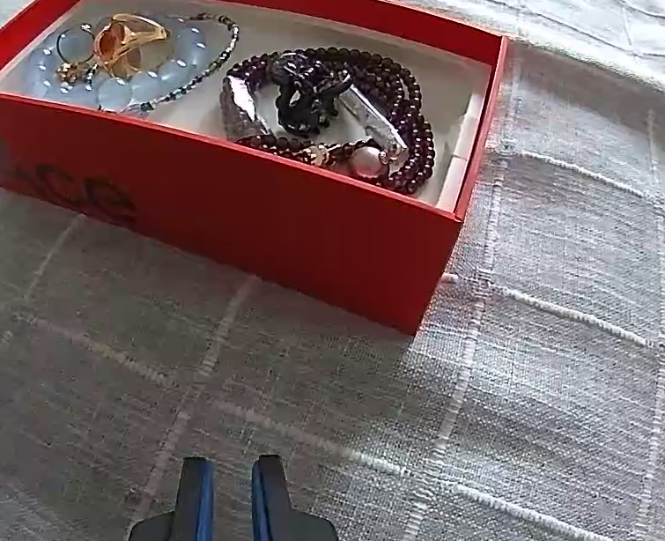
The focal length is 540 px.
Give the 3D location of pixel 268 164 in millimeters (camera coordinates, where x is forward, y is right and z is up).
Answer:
(129, -15, 26)

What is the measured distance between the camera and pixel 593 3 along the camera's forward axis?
302 millimetres

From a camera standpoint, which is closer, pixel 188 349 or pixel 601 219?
pixel 188 349

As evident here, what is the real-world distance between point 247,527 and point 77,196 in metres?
0.125

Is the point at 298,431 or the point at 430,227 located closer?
the point at 430,227

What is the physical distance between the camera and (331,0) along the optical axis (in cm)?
18.2

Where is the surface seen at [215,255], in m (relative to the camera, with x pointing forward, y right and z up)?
(0.173, -0.037, 0.005)

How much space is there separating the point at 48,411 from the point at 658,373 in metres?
0.203

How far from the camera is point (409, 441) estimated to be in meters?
0.148

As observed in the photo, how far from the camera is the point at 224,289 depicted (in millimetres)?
169

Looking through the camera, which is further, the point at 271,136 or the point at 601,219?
the point at 601,219

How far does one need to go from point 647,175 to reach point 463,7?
0.131m

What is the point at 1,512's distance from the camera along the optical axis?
5.00 inches

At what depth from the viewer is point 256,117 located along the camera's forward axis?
160 mm

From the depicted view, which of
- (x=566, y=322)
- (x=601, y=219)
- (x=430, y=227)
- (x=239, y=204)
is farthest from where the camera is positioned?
(x=601, y=219)

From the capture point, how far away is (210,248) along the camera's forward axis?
171 millimetres

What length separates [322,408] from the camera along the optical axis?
15.1cm

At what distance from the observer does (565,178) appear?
0.208 metres

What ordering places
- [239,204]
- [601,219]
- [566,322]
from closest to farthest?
1. [239,204]
2. [566,322]
3. [601,219]

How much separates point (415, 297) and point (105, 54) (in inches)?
5.25

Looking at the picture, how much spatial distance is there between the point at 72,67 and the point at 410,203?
0.457 ft

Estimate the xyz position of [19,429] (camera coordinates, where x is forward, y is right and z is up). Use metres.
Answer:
(0.142, -0.095, -0.048)

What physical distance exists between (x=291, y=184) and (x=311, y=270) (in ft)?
0.110
